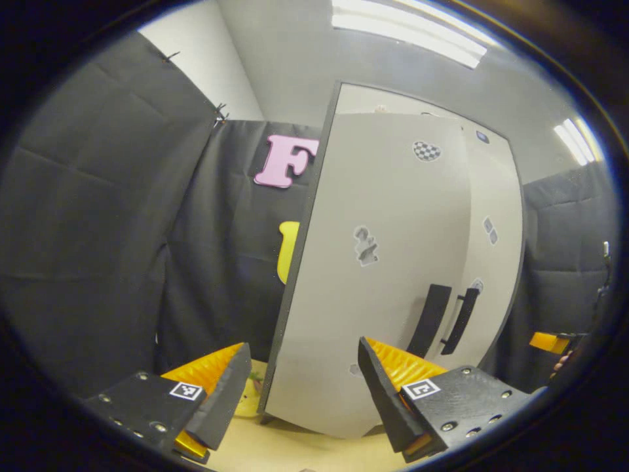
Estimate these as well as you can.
Operator: Find the depth of the pale shoe cabinet at pixel (402, 216). [cm] Just the number.
Robot: 33.0
Operator: I'd like the distance from the camera to point (354, 110). [cm] Just the number.
Robot: 39.9
Operator: For this image, determine the depth of point (416, 268). [cm] Just the number.
Robot: 31.4
Operator: What's the camera's distance to point (385, 261)? [cm] Just the number.
Robot: 33.3
Operator: Can you tell if point (169, 264) is closer to the camera than point (141, 167)?
Robot: nope
Operator: What's the camera's distance to point (253, 272)? [cm] Just the number.
Robot: 89.7
